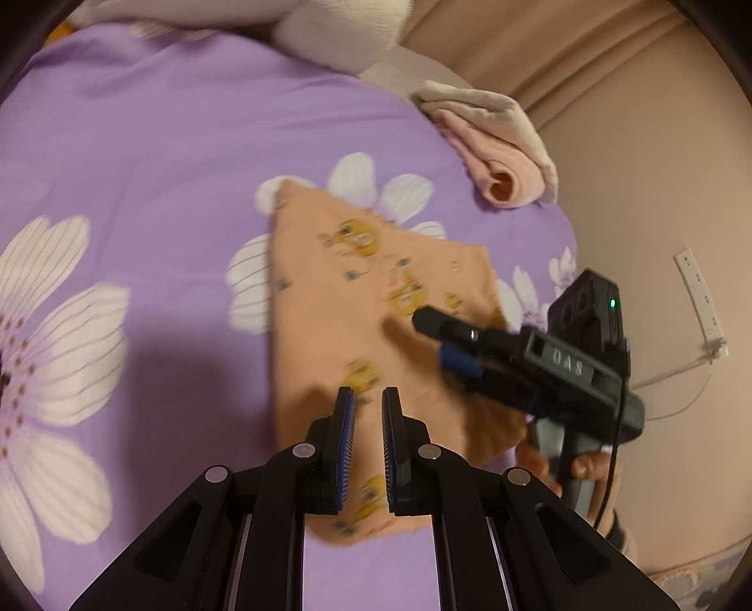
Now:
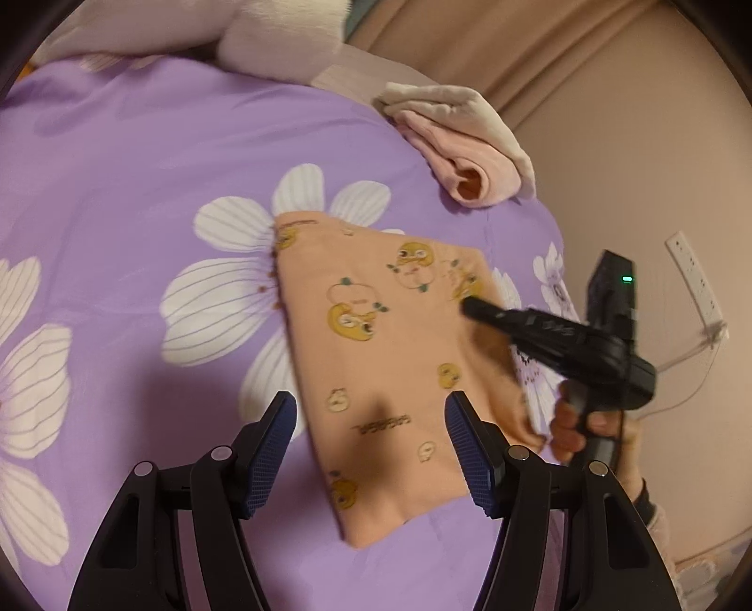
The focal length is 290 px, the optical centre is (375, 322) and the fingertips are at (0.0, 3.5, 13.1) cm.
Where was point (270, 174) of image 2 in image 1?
[326, 159]
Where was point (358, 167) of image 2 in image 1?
[404, 161]
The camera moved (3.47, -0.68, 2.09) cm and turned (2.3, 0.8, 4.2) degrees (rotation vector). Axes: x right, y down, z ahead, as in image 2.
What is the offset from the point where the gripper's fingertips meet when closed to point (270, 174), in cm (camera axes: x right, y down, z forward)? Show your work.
In image 1: (326, 159)
Lens distortion: too large to triangulate
Depth ≈ 23.8 cm
Right of the camera ≈ -10.1 cm
Down from the camera ≈ -14.2 cm
Offset = (right, down, depth) - fingertips = (-10.1, -14.2, 23.8) - (0.0, 3.5, 13.1) = (-10.1, -17.7, 10.7) cm
Would the fingertips close on that exact spot? no
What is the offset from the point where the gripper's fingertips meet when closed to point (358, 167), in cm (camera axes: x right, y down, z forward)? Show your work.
In image 1: (404, 161)
Lens distortion: too large to triangulate
Depth ≈ 29.4 cm
Right of the camera ≈ -2.0 cm
Down from the camera ≈ -17.6 cm
Offset = (right, down, depth) - fingertips = (-2.0, -17.6, 29.4) - (0.0, 3.5, 13.1) = (-2.0, -21.1, 16.3) cm
Would the fingertips close on that exact spot? no
